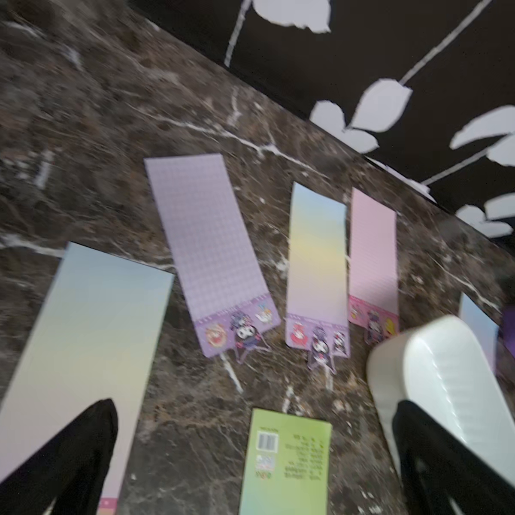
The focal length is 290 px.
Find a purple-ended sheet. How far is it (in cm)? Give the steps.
Location: (232, 310)
Edge pixels: (181, 156), (247, 353)
Span in pixels = √((247 - 181)² + (353 - 156)²) = 208 px
Real span ≈ 21.8 cm
Distance = focal length · real span / span in pixels = 290 · 21.8 / 208 = 30.4 cm
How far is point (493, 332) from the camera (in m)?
0.519
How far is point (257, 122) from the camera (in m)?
0.416
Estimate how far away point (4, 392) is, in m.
0.210
